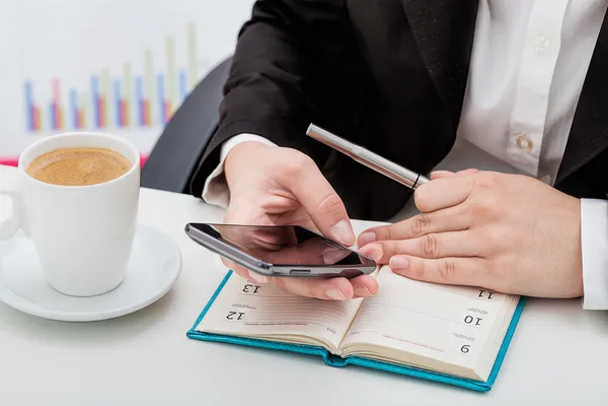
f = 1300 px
Measured from the camera, the farther of the shirt cuff at (218,177) and the open notebook is the shirt cuff.
Comparing how far the teal notebook cover and the silver pen are from the camera, the farther is the silver pen.
Taking its longest dimension, the teal notebook cover measures about 193mm.
The image puts the notebook page at (430,319) at a depth of 836mm.
At full length, the open notebook measures close to 198mm.
